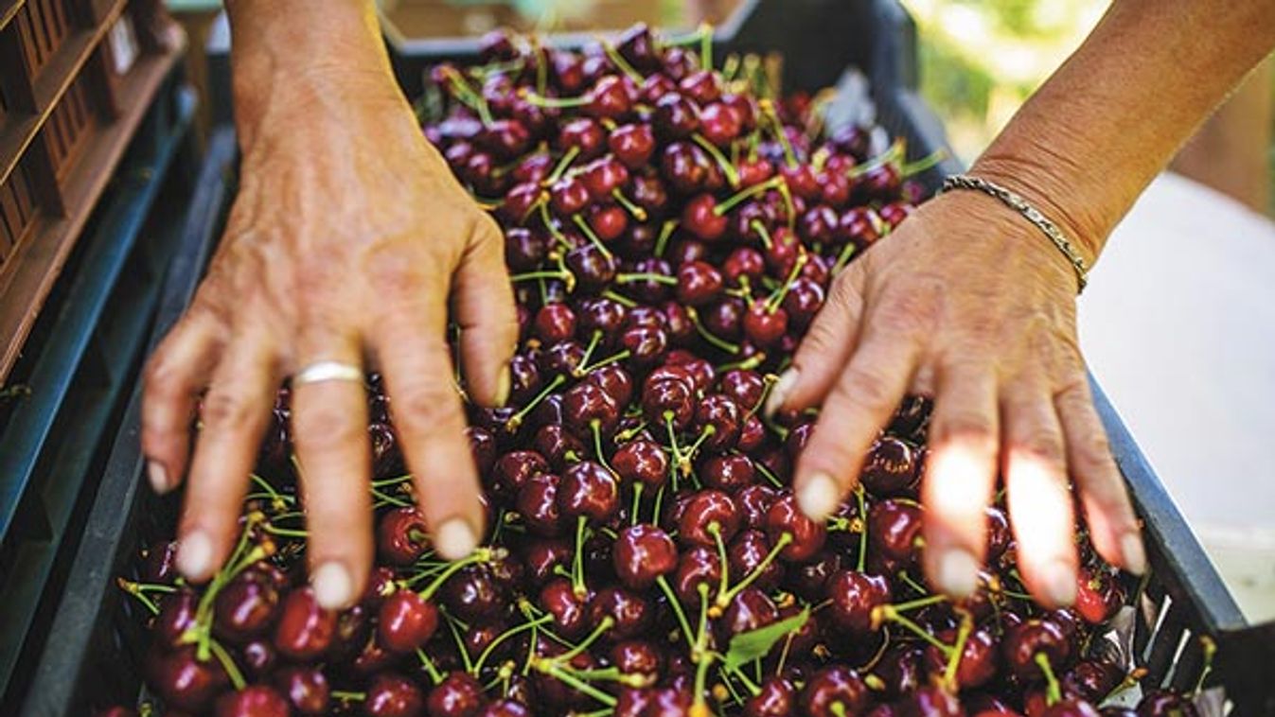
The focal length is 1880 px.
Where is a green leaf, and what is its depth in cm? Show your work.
Pixel: (761, 640)
Edge pixels: (723, 661), (808, 613)
Apparent size = sqrt((808 - 723)^2 + (661 - 613)^2) = 98 px
Real size: about 3.3 cm
Distance = focal length * real size / apparent size = 1880 * 3.3 / 98 = 63.3 cm
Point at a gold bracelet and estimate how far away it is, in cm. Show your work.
Pixel: (1027, 216)
Edge pixels: (952, 175), (1088, 268)
Apparent size = sqrt((1088 - 952)^2 + (268 - 175)^2) = 165 px
Real size: about 5.7 cm
Distance = focal length * real size / apparent size = 1880 * 5.7 / 165 = 64.9 cm
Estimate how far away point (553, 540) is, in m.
0.701
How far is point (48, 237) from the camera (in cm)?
76.1
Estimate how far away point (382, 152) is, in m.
0.635
